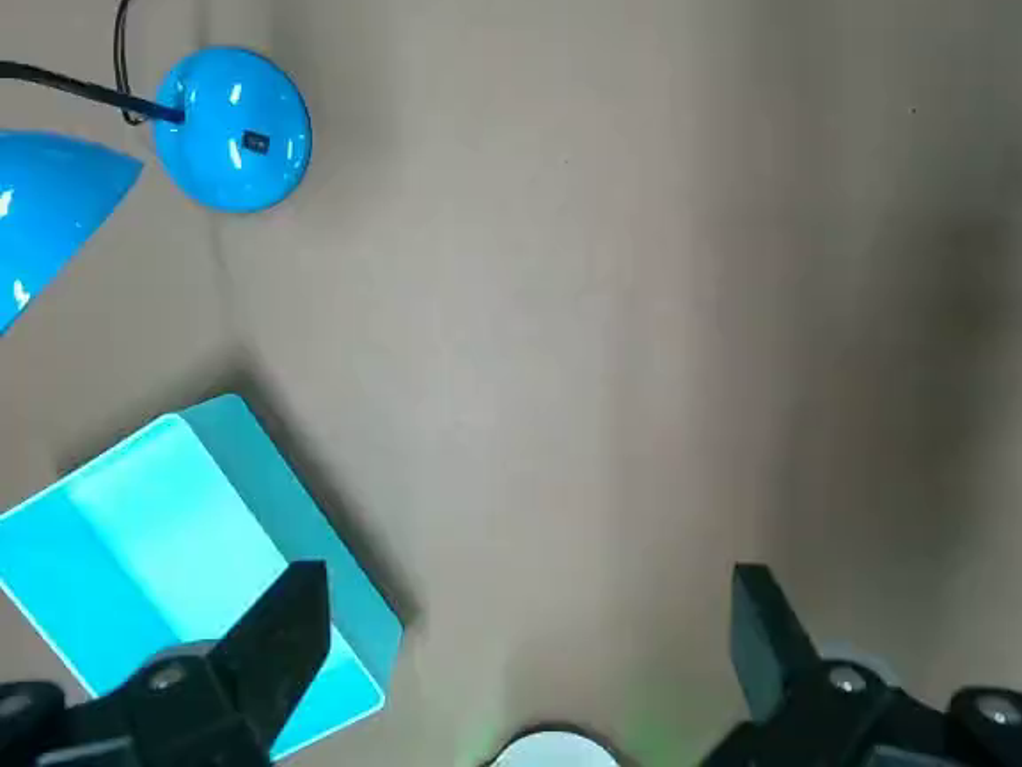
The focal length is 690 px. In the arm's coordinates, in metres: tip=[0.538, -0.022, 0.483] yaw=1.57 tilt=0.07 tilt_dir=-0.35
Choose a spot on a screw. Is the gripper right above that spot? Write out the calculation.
Screw: at (996, 705)
Going straight down, the gripper lands at: (583, 305)
Gap right in the image ≈ 0.066 m
Gap up in the image ≈ 0.016 m, ignoring height (the point only appears below the landing spot because of the viewpoint)
Image right, in the arm's axes = (cos(yaw), sin(yaw)) = (cos(1.57), sin(1.57)) = (0.001, 1.000)
Image up, in the arm's axes = (-sin(yaw), cos(yaw)) = (-1.000, 0.001)
Move = gap right × image right + gap up × image up = 0.066 × (0.001, 1.000) + 0.016 × (-1.000, 0.001) = (-0.016, 0.066) m
New position = tip + move = (0.538, -0.022) + (-0.016, 0.066) = (0.522, 0.044) m
Length of the move = √((-0.016)² + 0.066²) = 0.068 m
Lined up (within 0.02 m)? 0.068 ≥ 0.02, so no
